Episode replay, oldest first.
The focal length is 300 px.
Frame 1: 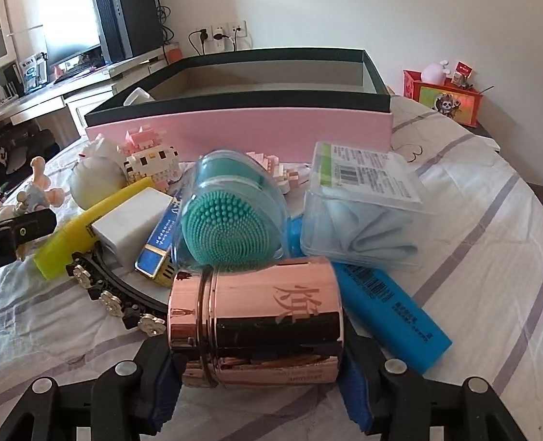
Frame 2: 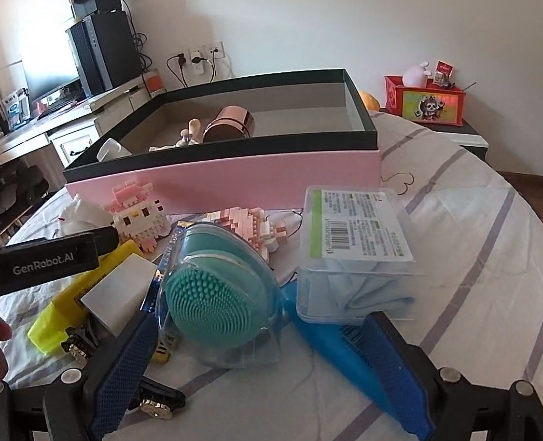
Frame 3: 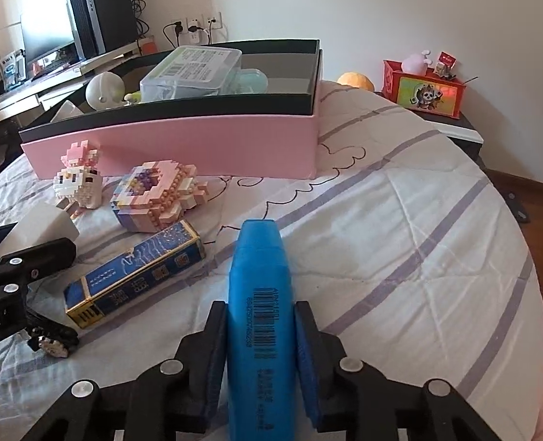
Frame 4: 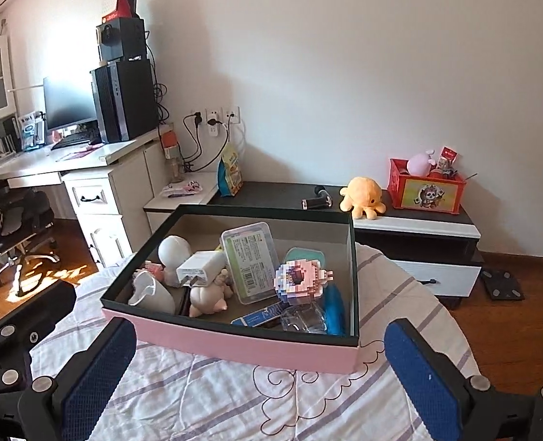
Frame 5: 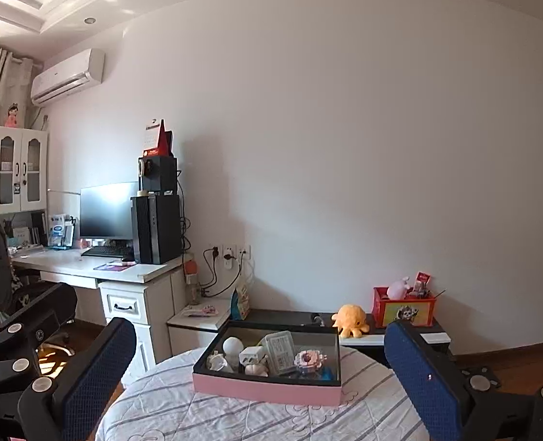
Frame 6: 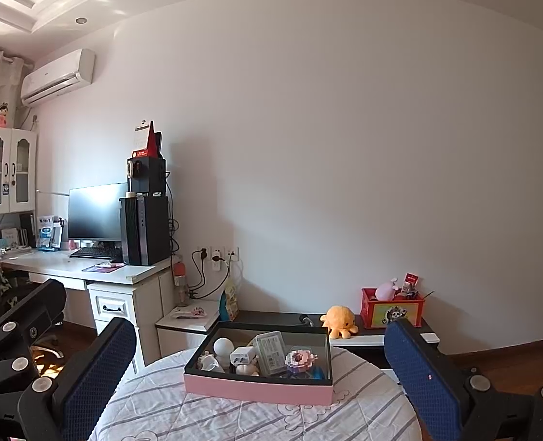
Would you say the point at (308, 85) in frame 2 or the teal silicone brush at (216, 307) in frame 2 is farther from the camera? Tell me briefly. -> The point at (308, 85) in frame 2 is more distant.
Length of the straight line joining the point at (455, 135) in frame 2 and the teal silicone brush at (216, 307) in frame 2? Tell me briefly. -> Approximately 1224 millimetres.
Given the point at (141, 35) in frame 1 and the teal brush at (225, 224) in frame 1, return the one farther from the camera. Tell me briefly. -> The farther one is the point at (141, 35) in frame 1.
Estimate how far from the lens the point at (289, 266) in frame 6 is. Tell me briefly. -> It's roughly 1704 millimetres from the lens.
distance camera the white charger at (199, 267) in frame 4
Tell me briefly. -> Around 319 millimetres.
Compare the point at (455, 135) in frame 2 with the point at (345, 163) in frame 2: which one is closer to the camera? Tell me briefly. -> Closer: the point at (345, 163) in frame 2
